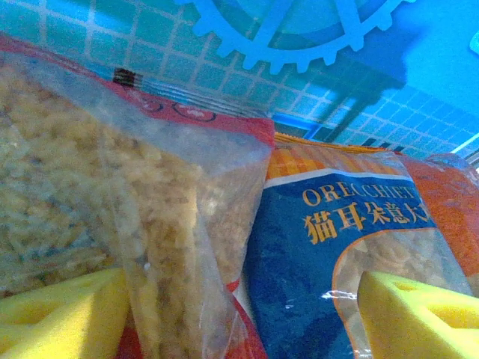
### So how far away from us is the bag @ (343, 212) in this picture?
Approx. 17 centimeters

